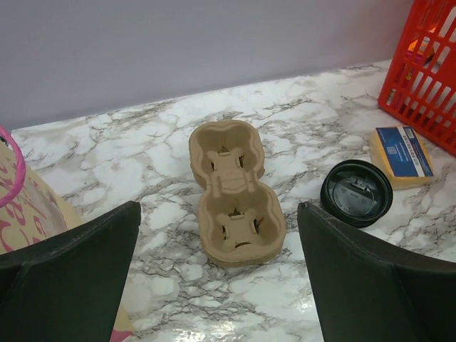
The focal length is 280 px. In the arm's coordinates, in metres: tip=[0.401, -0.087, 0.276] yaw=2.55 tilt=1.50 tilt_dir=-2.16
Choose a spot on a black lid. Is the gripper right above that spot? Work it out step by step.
Black lid: at (357, 192)
Where the gripper would land: (229, 306)
Offset right in the image ≈ 0.185 m
Offset up in the image ≈ 0.142 m
Image right, in the arm's axes = (cos(yaw), sin(yaw)) = (cos(2.55), sin(2.55)) = (-0.830, 0.558)
Image up, in the arm's axes = (-sin(yaw), cos(yaw)) = (-0.558, -0.830)
Move = offset right × image right + offset up × image up = 0.185 × (-0.830, 0.558) + 0.142 × (-0.558, -0.830) = (-0.233, -0.015) m
Goal = tip + move = (0.401, -0.087) + (-0.233, -0.015) = (0.168, -0.102) m
Distance to move = √((-0.233)² + (-0.015)²) = 0.233 m
Lined up (within 0.02 m)? 0.233 ≥ 0.02, so no
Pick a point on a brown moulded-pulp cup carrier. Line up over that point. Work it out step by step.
Brown moulded-pulp cup carrier: at (243, 227)
Where the gripper would land: (229, 306)
Offset right in the image ≈ 0.020 m
Offset up in the image ≈ 0.094 m
Image right, in the arm's axes = (cos(yaw), sin(yaw)) = (cos(2.55), sin(2.55)) = (-0.830, 0.558)
Image up, in the arm's axes = (-sin(yaw), cos(yaw)) = (-0.558, -0.830)
Move = offset right × image right + offset up × image up = 0.020 × (-0.830, 0.558) + 0.094 × (-0.558, -0.830) = (-0.069, -0.067) m
Goal = tip + move = (0.401, -0.087) + (-0.069, -0.067) = (0.332, -0.154) m
Distance to move = √((-0.069)² + (-0.067)²) = 0.096 m
Already lined up (within 0.02 m)? 0.096 ≥ 0.02, so no
